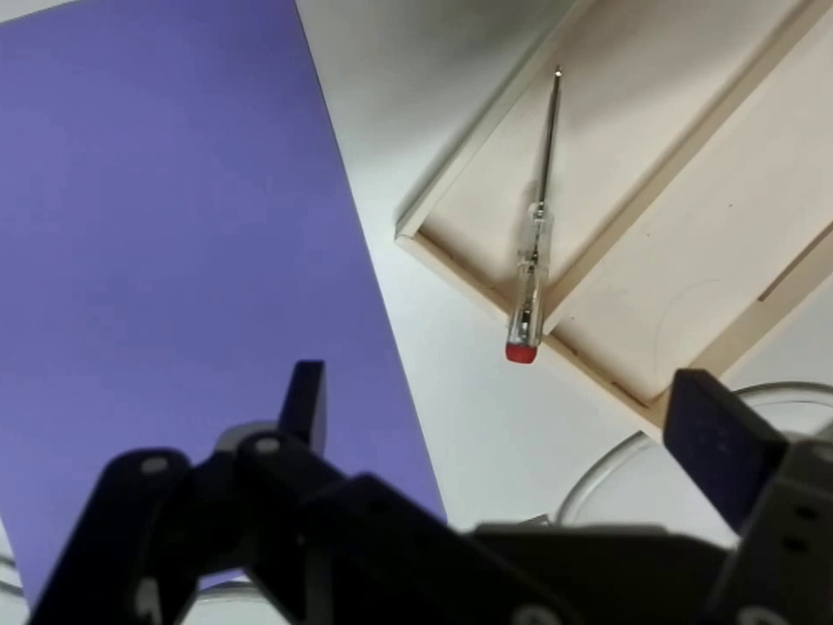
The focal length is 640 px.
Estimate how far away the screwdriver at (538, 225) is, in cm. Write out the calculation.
Actual size: about 14.3 cm
Edges: (521, 363), (558, 66)
Size in the image = sqrt((558 - 521)^2 + (363 - 66)^2) = 299 px
Depth = focal length * actual size / size in the image = 640 * 14.3 / 299 = 30.6 cm
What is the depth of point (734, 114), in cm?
29.6
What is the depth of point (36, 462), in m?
0.38
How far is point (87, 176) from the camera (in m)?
0.32
